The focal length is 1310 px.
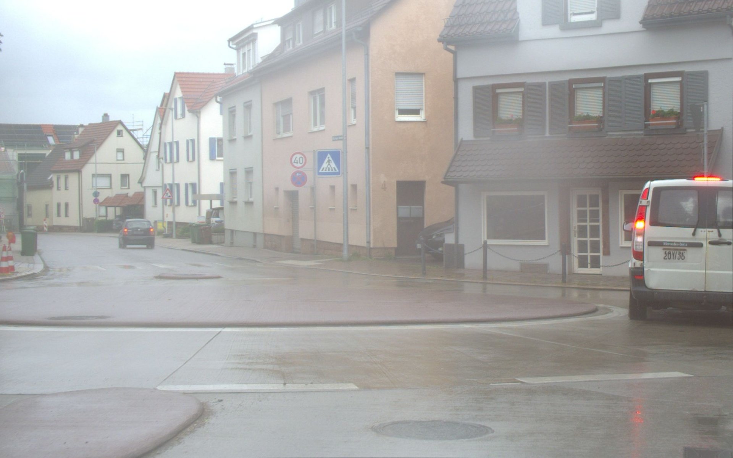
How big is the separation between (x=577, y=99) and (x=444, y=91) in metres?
9.38

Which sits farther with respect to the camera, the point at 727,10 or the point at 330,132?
the point at 330,132

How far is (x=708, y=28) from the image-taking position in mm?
27868

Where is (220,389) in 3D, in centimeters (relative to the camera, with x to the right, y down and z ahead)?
(-115, 132, 1048)

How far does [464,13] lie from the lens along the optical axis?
3188 centimetres

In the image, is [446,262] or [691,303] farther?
[446,262]

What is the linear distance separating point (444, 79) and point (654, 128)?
11036 mm

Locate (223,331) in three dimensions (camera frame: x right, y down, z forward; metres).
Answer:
(-1.55, 1.18, 14.43)

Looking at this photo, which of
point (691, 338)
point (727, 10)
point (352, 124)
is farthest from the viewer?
point (352, 124)

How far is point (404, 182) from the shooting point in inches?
1730

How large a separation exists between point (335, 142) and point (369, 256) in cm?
590

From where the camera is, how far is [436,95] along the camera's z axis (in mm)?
38773

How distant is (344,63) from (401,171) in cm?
424

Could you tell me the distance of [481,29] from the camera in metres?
31.1

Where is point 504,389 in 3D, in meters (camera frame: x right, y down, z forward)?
(1.15, 1.34, 10.72)

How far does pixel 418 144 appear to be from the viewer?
38577 millimetres

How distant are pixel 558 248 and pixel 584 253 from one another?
1.99 feet

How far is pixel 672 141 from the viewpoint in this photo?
2821 cm

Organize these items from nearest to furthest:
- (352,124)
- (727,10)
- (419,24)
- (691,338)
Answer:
(691,338) → (727,10) → (419,24) → (352,124)

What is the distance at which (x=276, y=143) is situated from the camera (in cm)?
5252

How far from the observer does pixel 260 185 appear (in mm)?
55877

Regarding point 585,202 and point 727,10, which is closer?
point 727,10

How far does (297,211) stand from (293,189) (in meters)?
0.91
